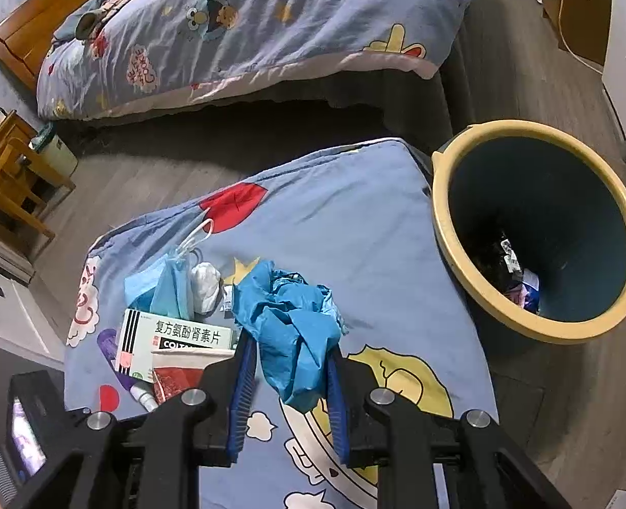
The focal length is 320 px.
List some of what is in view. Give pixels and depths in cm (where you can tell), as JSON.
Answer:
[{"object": "sheet", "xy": [343, 235], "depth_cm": 32.3}, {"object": "wooden stool", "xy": [11, 169]}, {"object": "crumpled blue glove", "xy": [292, 327], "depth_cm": 10.8}, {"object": "bed", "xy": [251, 16], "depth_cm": 44.7}, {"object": "trash bin", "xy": [543, 235], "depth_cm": 38.9}]

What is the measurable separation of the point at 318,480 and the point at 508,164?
0.41m

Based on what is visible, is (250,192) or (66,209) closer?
(250,192)

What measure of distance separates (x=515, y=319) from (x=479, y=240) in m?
0.22

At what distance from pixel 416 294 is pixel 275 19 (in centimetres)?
49.1

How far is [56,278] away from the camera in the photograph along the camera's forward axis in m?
0.84

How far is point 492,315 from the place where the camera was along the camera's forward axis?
224 millimetres

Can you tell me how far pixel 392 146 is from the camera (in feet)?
1.20

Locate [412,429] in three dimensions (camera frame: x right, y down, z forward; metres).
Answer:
(0.025, 0.041, 0.064)

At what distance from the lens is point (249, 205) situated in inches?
14.85

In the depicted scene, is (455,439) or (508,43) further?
(508,43)

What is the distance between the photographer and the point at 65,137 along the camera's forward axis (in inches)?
50.82

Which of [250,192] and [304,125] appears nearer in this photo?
[250,192]

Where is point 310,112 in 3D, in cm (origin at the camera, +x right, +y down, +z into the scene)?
(-0.1, -39.7, 81.5)

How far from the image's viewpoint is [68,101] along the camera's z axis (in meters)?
0.97

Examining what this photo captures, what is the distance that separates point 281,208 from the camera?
0.36 meters

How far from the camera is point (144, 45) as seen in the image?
0.61m

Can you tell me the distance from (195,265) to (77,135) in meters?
1.68
